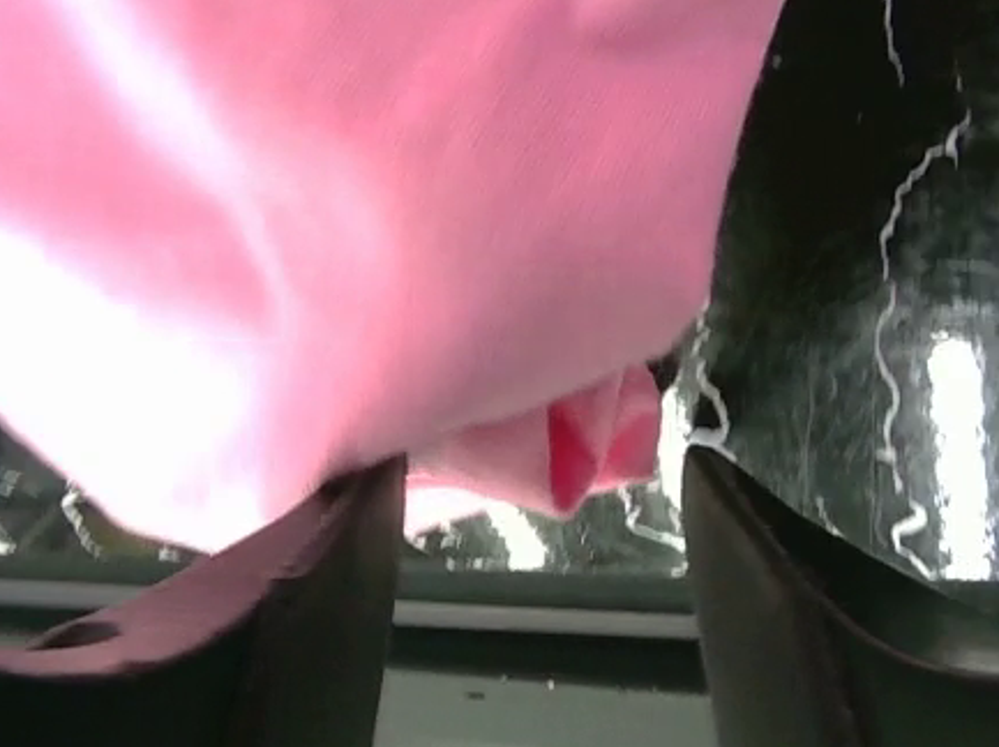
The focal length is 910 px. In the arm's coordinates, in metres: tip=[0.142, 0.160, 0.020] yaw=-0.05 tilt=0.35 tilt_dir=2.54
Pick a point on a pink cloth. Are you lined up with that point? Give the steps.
Pink cloth: pixel (273, 134)
Where the gripper would land: (561, 419)
Gap right in the picture ≈ -0.027 m
Gap up in the picture ≈ 0.063 m
Picture right, in the arm's axes = (cos(yaw), sin(yaw)) = (cos(-0.05), sin(-0.05)) = (0.999, -0.050)
Picture up, in the arm's axes = (-sin(yaw), cos(yaw)) = (0.050, 0.999)
Move = gap right × picture right + gap up × picture up = -0.027 × (0.999, -0.050) + 0.063 × (0.050, 0.999) = (-0.024, 0.064) m
Target = tip + move = (0.142, 0.160) + (-0.024, 0.064) = (0.118, 0.224) m
Distance to move = √((-0.024)² + 0.064²) = 0.068 m
Lined up (within 0.02 m)? 0.068 ≥ 0.02, so no
